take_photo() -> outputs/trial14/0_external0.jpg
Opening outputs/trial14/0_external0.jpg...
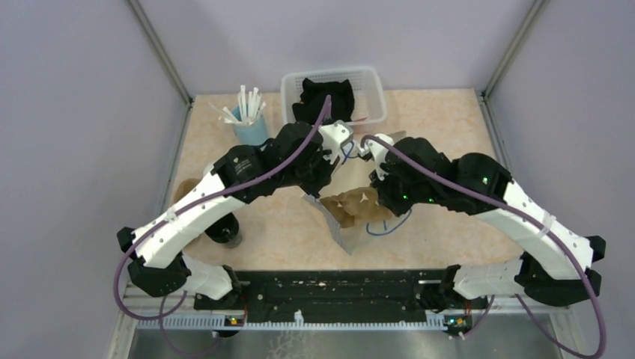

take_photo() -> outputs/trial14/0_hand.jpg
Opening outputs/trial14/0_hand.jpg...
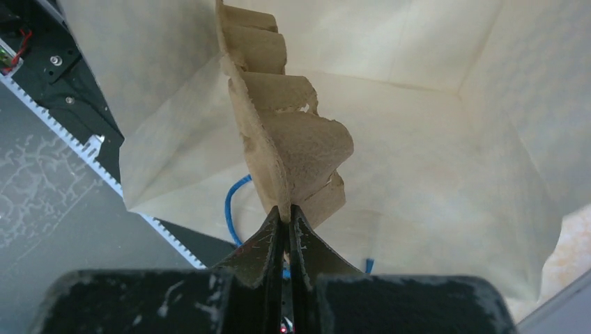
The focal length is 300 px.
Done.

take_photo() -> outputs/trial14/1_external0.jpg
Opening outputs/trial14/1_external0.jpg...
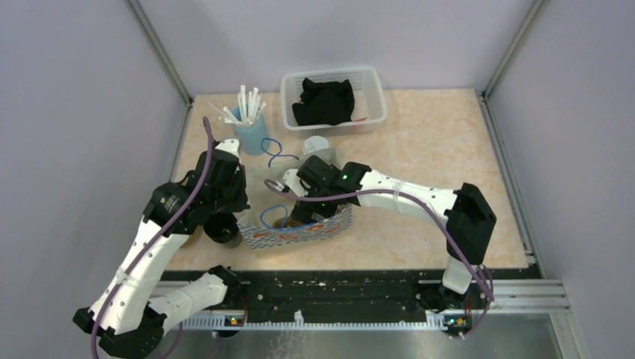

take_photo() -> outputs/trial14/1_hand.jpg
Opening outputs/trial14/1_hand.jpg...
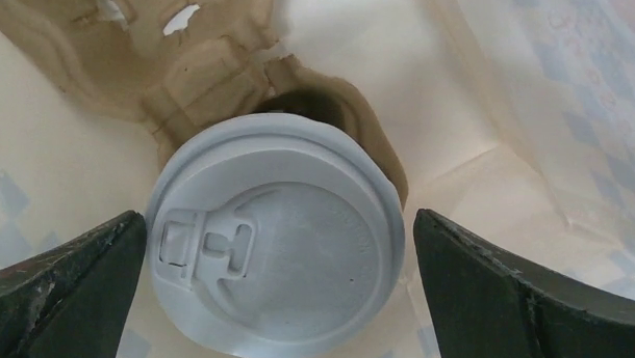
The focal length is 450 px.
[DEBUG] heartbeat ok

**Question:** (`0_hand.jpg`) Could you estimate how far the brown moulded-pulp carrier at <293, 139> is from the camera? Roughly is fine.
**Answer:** around 14 cm

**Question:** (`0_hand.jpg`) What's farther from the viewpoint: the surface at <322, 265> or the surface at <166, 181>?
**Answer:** the surface at <166, 181>

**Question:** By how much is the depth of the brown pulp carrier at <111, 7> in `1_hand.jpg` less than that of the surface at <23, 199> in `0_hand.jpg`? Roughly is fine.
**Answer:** 24 cm

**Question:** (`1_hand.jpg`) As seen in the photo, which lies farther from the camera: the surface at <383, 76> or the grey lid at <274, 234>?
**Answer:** the surface at <383, 76>

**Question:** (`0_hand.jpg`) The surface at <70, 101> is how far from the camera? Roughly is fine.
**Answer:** around 42 cm

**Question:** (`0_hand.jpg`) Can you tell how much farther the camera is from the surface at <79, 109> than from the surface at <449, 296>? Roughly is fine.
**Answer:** around 39 cm

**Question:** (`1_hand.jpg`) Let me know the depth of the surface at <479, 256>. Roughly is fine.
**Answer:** around 11 cm

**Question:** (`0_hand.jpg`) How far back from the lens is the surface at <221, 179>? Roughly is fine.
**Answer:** around 25 cm

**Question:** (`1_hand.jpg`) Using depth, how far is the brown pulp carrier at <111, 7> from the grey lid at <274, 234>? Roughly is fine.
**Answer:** around 15 cm

